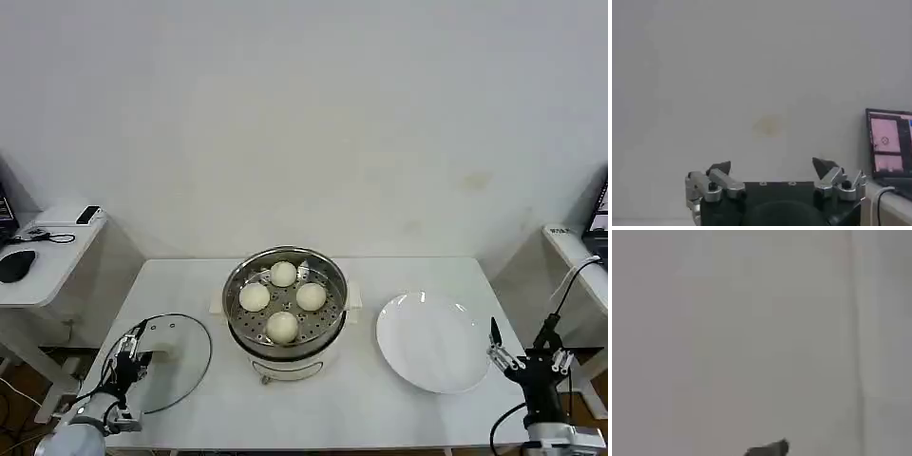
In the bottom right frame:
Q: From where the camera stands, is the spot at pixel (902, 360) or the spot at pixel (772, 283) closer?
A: The spot at pixel (902, 360), by the look of it.
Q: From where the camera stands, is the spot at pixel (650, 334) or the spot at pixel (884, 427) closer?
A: The spot at pixel (884, 427), by the look of it.
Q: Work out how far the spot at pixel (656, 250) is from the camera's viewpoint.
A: It's 0.588 m away.
